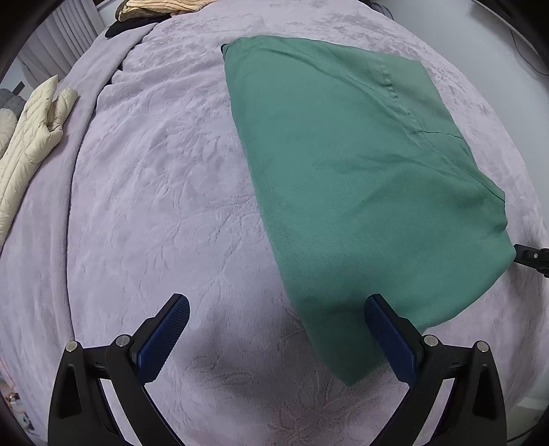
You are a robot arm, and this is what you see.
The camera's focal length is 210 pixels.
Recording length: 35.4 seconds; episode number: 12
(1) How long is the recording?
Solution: The recording is 35.4 seconds long.
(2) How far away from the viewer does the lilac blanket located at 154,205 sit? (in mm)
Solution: About 185 mm from the camera.
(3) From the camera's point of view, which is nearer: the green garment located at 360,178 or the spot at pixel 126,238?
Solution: The nearer one is the green garment located at 360,178.
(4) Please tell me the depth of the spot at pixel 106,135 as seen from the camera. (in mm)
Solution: Roughly 219 mm from the viewpoint.
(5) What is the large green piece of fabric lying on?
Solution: It is lying on a pale greyish-lilac cloth.
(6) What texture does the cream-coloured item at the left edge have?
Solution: It looks puffy and quilted.
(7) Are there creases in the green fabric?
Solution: Yes, there are.
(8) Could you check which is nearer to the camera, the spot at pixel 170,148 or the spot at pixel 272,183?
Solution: The closer one is the spot at pixel 272,183.
